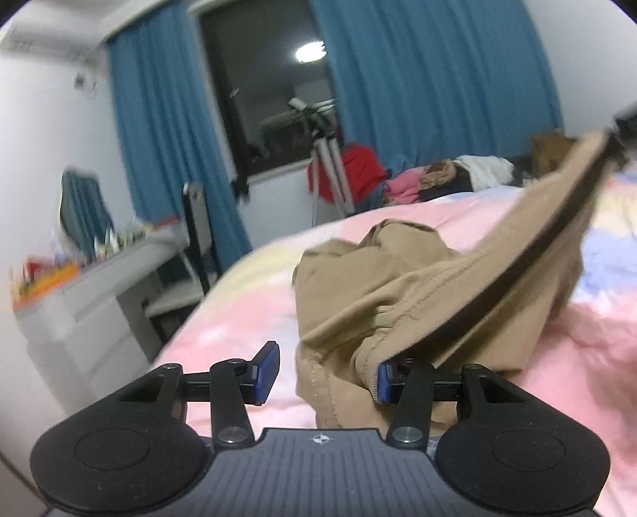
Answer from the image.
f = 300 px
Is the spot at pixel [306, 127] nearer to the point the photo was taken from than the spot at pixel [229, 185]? yes
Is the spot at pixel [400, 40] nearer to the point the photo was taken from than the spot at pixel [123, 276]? no
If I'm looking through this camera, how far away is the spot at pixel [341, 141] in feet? 5.2 feet
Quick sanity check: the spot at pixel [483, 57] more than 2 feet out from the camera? yes
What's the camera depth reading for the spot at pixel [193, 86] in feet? 4.8 feet
